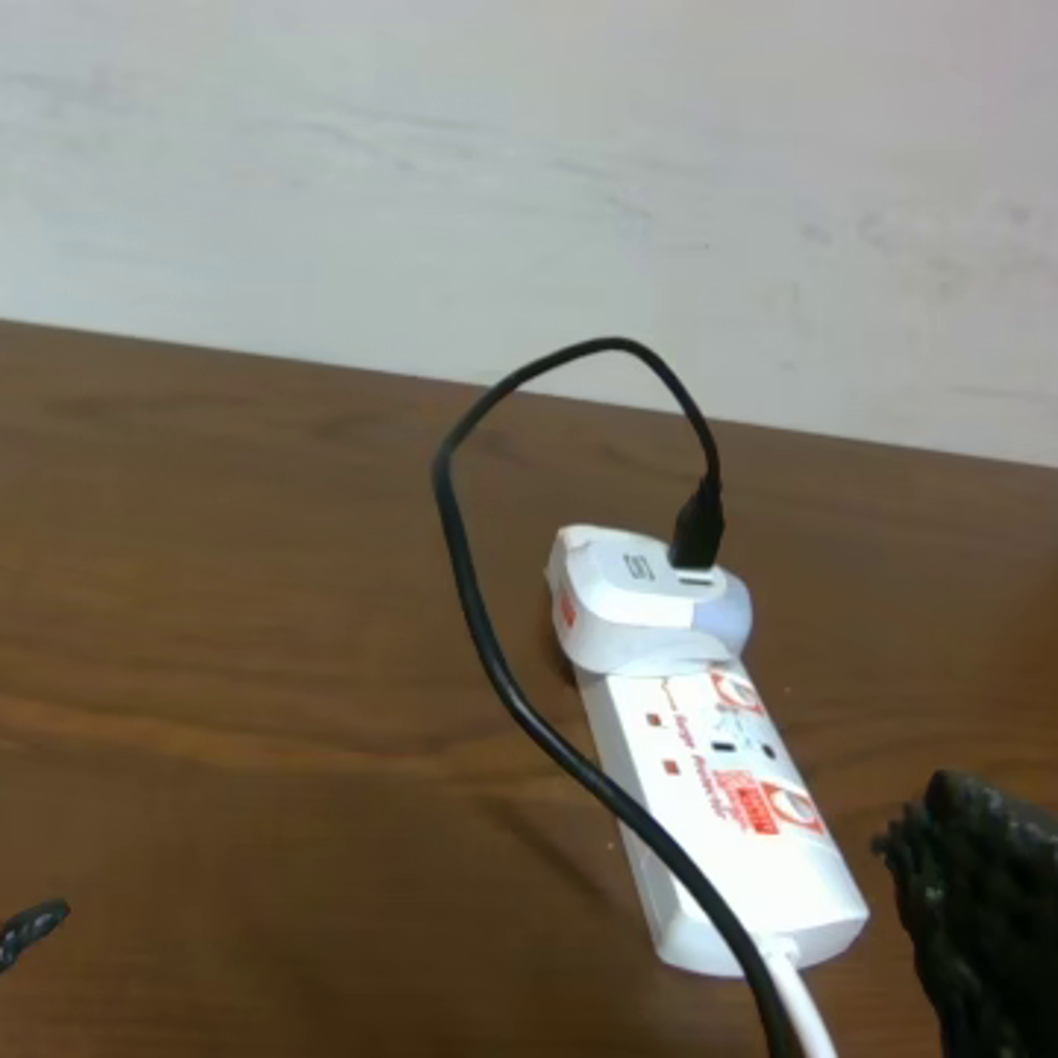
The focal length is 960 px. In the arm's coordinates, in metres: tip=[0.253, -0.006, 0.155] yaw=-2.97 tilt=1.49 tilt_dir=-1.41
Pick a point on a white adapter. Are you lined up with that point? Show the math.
White adapter: at (689, 739)
Where the gripper would land if it went straight down: below the picture
Offset right in the picture ~ 0.114 m
Offset up in the picture ~ 0.183 m
Picture right, in the arm's axes = (cos(yaw), sin(yaw)) = (cos(-2.97), sin(-2.97)) = (-0.985, -0.171)
Picture up, in the arm's axes = (-sin(yaw), cos(yaw)) = (0.171, -0.985)
Move = offset right * picture right + offset up * picture up = 0.114 * (-0.985, -0.171) + 0.183 * (0.171, -0.985) = (-0.081, -0.200) m
New position = tip + move = (0.253, -0.006) + (-0.081, -0.200) = (0.172, -0.206) m
Distance to move = sqrt((-0.081)**2 + (-0.200)**2) = 0.216 m
Lined up (within 0.02 m)? 0.216 >= 0.02, so no
